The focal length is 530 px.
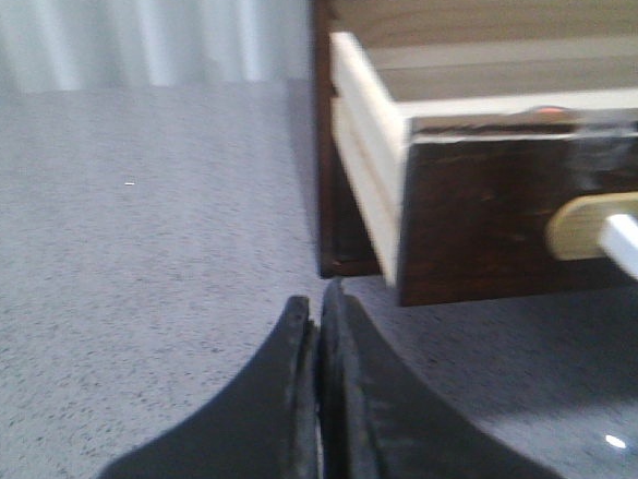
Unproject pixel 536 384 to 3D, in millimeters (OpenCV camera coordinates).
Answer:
(126, 84, 316)

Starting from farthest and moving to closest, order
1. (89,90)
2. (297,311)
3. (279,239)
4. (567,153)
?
(89,90)
(279,239)
(567,153)
(297,311)

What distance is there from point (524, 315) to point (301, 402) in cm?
31.1

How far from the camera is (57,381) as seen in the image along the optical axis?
326 mm

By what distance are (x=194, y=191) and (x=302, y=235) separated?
0.417 feet

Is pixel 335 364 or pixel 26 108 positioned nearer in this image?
pixel 335 364

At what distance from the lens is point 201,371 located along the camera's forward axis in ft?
1.08

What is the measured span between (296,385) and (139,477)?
32mm

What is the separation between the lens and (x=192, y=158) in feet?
1.83

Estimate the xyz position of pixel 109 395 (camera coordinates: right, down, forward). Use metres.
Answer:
(-0.120, 0.089, 0.317)

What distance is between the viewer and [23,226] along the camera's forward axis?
18.14 inches

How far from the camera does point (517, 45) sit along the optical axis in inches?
15.32

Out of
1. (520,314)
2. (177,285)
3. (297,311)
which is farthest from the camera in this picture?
(177,285)

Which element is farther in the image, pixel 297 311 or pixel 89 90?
pixel 89 90

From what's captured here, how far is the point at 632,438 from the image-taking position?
0.29 metres

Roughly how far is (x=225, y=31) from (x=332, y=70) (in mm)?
452

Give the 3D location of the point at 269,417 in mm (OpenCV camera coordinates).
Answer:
(-6, 23, 72)

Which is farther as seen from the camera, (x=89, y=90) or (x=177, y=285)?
(x=89, y=90)

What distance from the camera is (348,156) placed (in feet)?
0.96

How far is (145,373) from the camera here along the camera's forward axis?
328mm

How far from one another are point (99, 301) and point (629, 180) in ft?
1.09

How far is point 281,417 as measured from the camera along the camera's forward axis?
7.2 cm

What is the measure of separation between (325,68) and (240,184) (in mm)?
226
